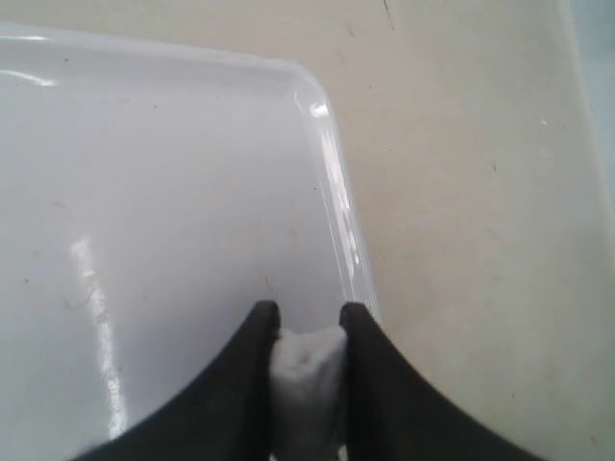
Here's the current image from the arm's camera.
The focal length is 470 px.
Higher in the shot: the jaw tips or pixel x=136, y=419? The jaw tips are higher in the shot.
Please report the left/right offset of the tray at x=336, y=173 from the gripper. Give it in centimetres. Roughly 1.6 cm to the right for the tray at x=336, y=173.
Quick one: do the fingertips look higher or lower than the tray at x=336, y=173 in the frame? The fingertips are lower in the frame.
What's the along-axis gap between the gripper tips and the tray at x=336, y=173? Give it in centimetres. Roughly 16.8 cm.
